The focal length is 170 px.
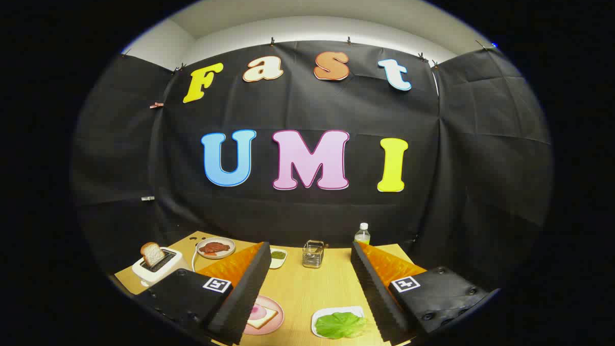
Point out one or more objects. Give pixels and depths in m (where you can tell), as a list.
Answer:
- white toaster (159,266)
- white tray (321,313)
- pink plate (271,323)
- plastic bottle (361,233): 0.574 m
- wire holder (313,254)
- leafy greens (341,324)

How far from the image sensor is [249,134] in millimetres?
800

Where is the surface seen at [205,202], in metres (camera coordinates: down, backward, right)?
(0.192, -0.847, -0.604)

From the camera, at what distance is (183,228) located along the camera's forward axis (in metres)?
0.86

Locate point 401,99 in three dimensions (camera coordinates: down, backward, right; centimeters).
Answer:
(-49.9, -77.9, 54.1)

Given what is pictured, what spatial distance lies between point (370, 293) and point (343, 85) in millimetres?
961

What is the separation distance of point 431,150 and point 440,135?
0.14 m

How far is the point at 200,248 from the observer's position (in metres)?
0.63

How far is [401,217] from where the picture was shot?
82.0cm

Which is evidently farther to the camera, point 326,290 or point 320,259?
point 320,259

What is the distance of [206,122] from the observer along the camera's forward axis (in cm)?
81.6

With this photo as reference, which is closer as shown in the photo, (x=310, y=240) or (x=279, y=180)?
(x=310, y=240)

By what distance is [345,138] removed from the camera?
784mm

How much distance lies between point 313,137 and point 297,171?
0.671 feet

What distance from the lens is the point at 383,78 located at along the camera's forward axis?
77.7 cm

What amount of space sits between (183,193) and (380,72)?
150.5 cm

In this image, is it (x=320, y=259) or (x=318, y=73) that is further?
(x=318, y=73)

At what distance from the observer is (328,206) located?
808 millimetres
